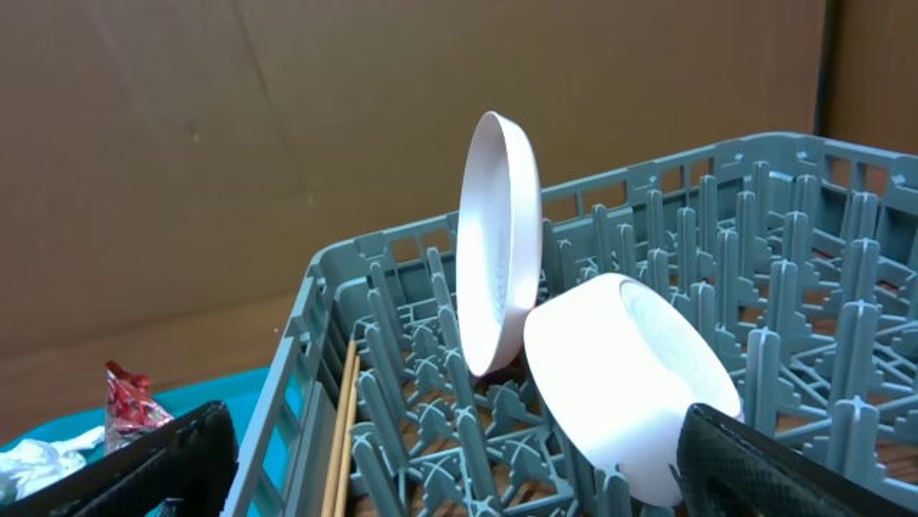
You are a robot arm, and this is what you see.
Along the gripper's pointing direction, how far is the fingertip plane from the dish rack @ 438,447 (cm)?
16.4 cm
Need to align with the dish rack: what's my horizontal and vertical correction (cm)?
Left 1.3 cm, down 18.0 cm
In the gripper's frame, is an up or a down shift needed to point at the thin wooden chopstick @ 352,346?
Down
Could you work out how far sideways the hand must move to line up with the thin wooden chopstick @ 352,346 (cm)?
Left 9.7 cm
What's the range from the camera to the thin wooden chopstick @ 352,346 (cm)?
43.2 cm
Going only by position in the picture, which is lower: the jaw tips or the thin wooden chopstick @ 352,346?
The jaw tips
